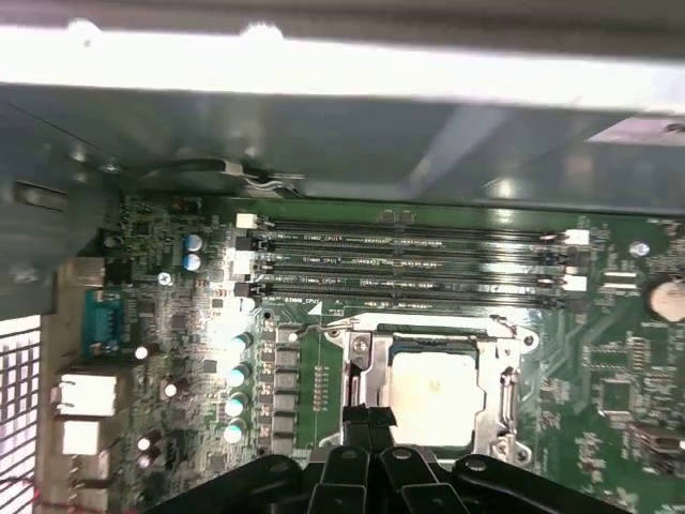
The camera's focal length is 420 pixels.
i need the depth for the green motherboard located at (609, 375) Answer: 20.7 cm.
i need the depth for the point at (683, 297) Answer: 20.1 cm.
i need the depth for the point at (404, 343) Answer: 20.1 cm.
